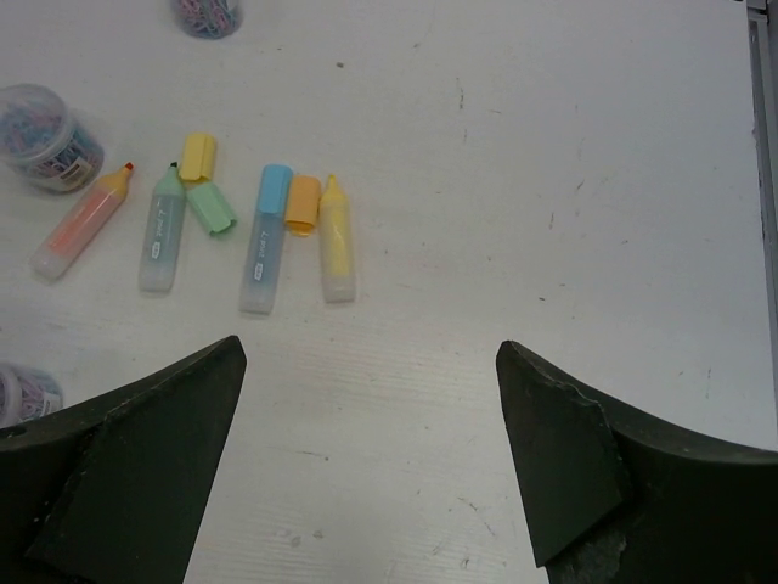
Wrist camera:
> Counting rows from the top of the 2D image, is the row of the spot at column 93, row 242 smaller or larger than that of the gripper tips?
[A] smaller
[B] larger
A
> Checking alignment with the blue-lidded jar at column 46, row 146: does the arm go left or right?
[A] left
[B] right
A
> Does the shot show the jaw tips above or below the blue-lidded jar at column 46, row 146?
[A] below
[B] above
A
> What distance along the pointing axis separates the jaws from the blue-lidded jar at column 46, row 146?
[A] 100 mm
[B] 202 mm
B
